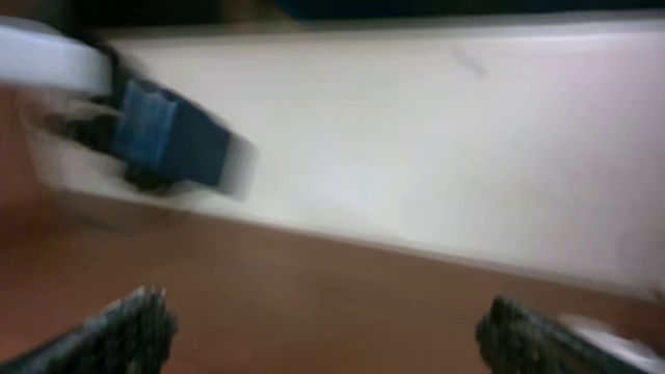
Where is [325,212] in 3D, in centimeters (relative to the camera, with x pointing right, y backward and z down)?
(-0.7, -61.3, 4.8)

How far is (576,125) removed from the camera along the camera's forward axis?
0.437m

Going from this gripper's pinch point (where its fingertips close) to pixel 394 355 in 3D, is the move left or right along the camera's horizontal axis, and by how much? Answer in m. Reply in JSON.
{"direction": "right", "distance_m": 0.071}

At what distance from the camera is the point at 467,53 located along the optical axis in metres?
0.456

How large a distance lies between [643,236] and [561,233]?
9.3 cm

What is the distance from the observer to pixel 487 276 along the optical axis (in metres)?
0.520

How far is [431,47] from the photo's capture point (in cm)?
46.9

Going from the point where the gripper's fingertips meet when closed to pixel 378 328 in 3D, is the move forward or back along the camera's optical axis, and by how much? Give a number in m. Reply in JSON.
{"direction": "forward", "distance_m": 0.310}

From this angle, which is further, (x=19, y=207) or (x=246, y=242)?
(x=19, y=207)

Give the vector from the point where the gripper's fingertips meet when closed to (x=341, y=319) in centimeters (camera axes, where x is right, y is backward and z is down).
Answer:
(1.5, -32.4, 13.1)

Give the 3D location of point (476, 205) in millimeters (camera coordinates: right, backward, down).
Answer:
(224, -513, 29)

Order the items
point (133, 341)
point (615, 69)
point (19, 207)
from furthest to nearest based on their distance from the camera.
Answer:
1. point (19, 207)
2. point (615, 69)
3. point (133, 341)

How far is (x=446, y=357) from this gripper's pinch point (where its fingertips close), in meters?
0.335

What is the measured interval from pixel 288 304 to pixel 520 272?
0.360 meters

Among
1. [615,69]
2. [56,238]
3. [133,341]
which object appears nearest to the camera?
[133,341]

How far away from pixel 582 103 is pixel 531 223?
17.7cm

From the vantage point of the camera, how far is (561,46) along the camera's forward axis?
0.417 meters

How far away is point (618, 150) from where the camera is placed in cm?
42.8

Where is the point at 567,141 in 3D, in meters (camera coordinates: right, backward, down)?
(0.318, -0.446, -0.059)

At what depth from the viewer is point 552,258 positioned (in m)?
0.498

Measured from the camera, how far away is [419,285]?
19.44 inches

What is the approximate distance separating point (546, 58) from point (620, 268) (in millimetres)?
313

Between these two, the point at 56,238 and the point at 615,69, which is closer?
the point at 615,69

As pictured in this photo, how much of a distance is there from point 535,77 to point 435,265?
31.0cm

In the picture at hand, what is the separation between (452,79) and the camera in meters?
0.472

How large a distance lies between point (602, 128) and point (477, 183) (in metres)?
0.164
